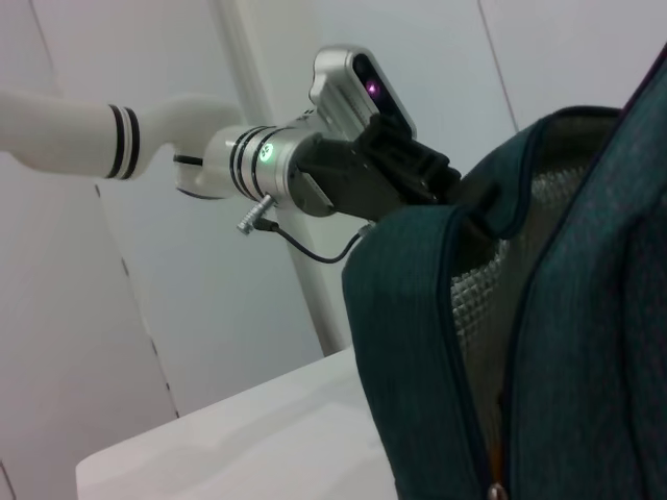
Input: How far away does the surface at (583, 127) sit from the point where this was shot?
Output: ~29.7 centimeters
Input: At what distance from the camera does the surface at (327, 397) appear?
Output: ~71.9 centimeters
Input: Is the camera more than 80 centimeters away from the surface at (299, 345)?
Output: Yes
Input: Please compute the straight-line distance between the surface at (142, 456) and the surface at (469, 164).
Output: ~52.9 centimeters
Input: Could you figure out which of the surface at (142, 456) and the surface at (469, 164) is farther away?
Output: The surface at (469, 164)
